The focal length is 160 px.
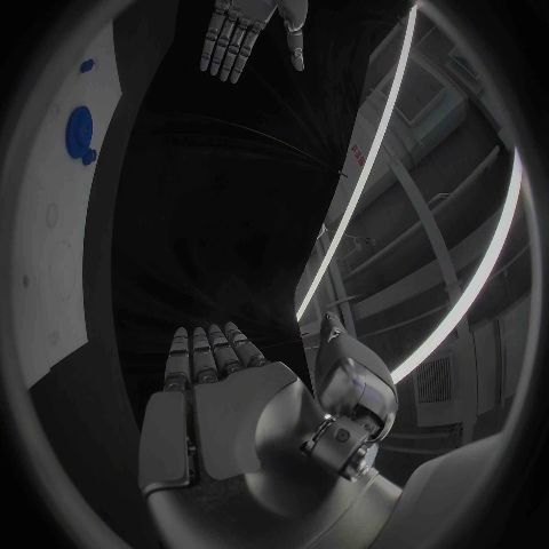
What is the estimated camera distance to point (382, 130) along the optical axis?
42.13 inches

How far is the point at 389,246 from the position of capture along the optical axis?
6.651ft

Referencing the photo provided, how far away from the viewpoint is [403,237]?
1.794 m
